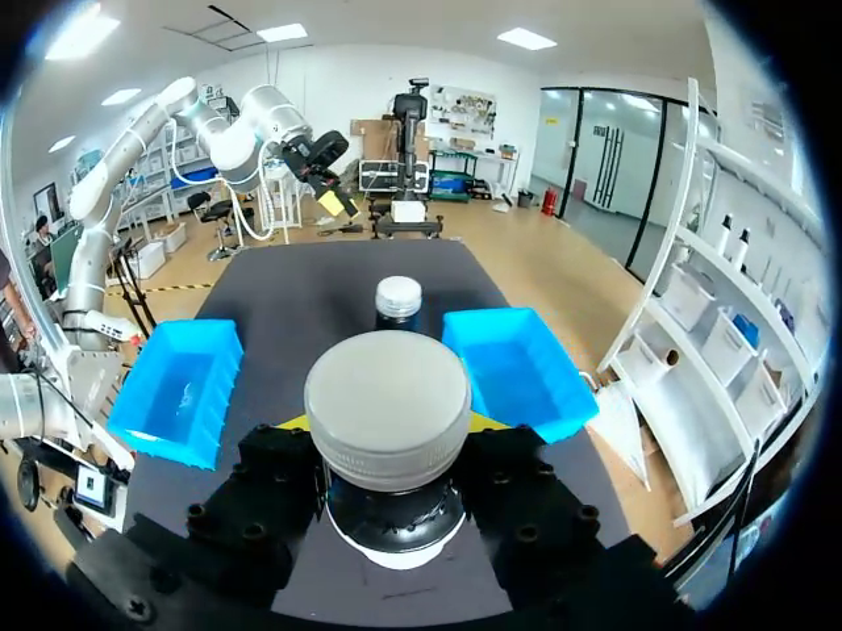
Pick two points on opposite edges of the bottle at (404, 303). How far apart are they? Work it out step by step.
Real span ≈ 4.0 cm
Edge pixels: (375, 303), (421, 303)
Span in the image = 421 - 375 = 46 px
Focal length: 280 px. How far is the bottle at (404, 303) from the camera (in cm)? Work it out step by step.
Distance from the camera = focal length · real span / span in the image = 280 · 4.0 / 46 = 24.3 cm
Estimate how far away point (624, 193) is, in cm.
246.7
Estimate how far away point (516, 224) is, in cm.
325.1
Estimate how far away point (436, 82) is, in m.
3.120
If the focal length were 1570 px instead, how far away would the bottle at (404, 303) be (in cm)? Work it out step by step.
Distance from the camera = focal length · real span / span in the image = 1570 · 4.0 / 46 = 136.5 cm
